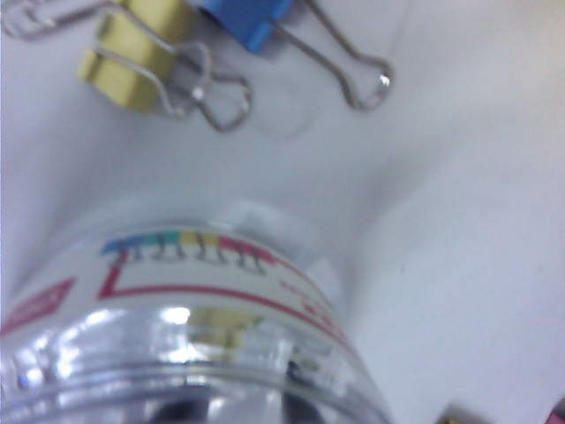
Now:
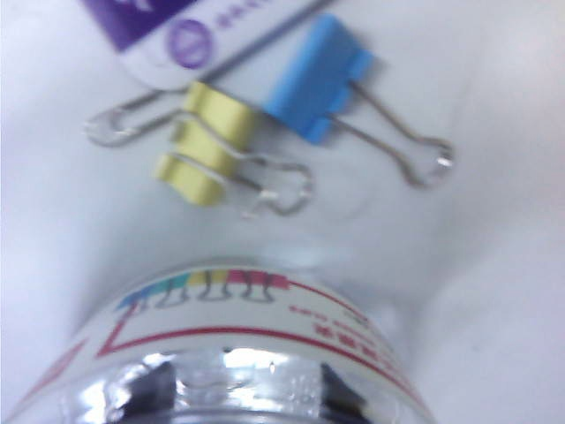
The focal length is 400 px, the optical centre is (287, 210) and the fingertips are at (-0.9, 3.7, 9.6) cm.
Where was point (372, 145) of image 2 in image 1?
[315, 60]
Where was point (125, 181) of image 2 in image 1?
[44, 80]
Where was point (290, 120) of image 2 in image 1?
[229, 22]
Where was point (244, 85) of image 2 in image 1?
out of view
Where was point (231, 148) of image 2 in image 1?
[165, 43]
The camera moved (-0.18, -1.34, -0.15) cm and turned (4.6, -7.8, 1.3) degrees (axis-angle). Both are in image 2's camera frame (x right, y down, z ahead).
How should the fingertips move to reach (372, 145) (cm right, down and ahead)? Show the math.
Same point in image 1: (315, 60)
Lens distortion: small
Corrected for the turn = (315, 60) rotated by (-4.6, 7.8, -1.3) degrees = (366, 92)
Disparity in y = 92 - 145 = -53 px
Pixels from centre = 92 - 210 = -118 px
Depth = (focal length × move down - pixels from centre × move ahead) / disparity = (400 × (-1.34) - (-118) × (-0.15)) / (-53) = (-536 - 17.7) / (-53) = -553.7 / (-53) = 10.4 cm
Right of the camera = (x - centre x) × depth / focal length = (372 - 287) × 10.4 / 400 = 2.2 cm
Down from the camera = (y - centre y) × depth / focal length = (145 - 210) × 10.4 / 400 = -1.7 cm
From the fingertips = (right, down, depth) - fingertips = (2.2, -1.7, 10.4) - (-0.9, 3.7, 9.6) = (3.1, -5.4, 0.8) cm
Would the fingertips close on that exact spot? no
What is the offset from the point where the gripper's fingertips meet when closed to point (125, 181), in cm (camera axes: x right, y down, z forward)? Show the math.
Same point in image 1: (44, 80)
Lens distortion: small
Corrected for the turn = (44, 80) rotated by (-4.6, 7.8, -1.3) degrees = (115, 127)
Disparity in y = 127 - 181 = -54 px
Pixels from centre = 127 - 210 = -83 px
Depth = (focal length × move down - pixels from centre × move ahead) / disparity = (400 × (-1.34) - (-83) × (-0.15)) / (-54) = (-536 - 12.45) / (-54) = -548.45 / (-54) = 10.2 cm
Right of the camera = (x - centre x) × depth / focal length = (125 - 287) × 10.2 / 400 = -4.1 cm
Down from the camera = (y - centre y) × depth / focal length = (181 - 210) × 10.2 / 400 = -0.7 cm
From the fingertips = (right, down, depth) - fingertips = (-4.1, -0.7, 10.2) - (-0.9, 3.7, 9.6) = (-3.2, -4.4, 0.6) cm
Would the fingertips close on that exact spot? no
